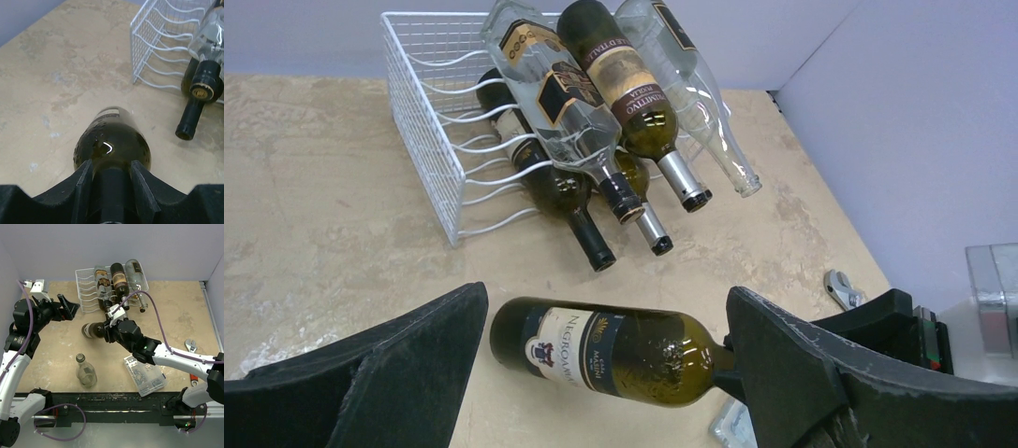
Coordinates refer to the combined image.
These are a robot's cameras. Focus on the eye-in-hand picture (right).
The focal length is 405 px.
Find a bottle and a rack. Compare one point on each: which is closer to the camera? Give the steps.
Bottle: at (618, 353), depth ≈ 30.3 cm
Rack: at (426, 112), depth ≈ 37.1 cm
Depths: 30.3 < 37.1
Closer: bottle
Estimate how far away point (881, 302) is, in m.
0.242
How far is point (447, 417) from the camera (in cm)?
11.5
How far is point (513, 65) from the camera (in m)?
0.425
